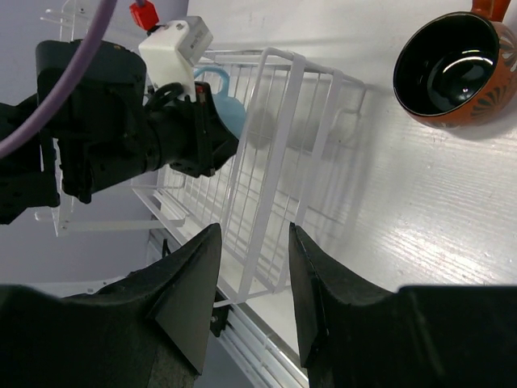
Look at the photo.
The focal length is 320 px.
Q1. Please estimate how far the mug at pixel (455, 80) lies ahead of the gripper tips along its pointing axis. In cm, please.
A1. approx. 15.6 centimeters

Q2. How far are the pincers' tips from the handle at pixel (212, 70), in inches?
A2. approx. 14.7 inches

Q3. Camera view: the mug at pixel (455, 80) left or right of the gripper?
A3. right

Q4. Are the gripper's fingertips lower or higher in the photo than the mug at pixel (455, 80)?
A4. lower

